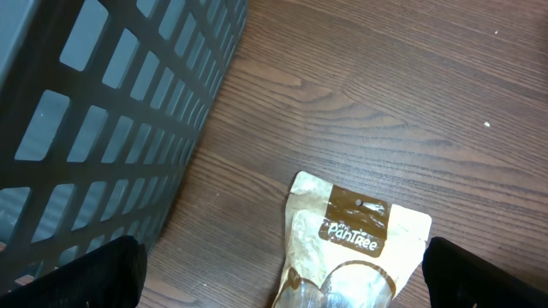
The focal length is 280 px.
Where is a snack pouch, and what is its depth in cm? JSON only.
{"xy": [356, 236], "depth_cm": 30.0}
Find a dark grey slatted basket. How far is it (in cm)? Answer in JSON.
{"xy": [115, 63], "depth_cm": 12.3}
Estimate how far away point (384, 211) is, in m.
0.313
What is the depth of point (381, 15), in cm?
33.9
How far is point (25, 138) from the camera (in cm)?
9.4
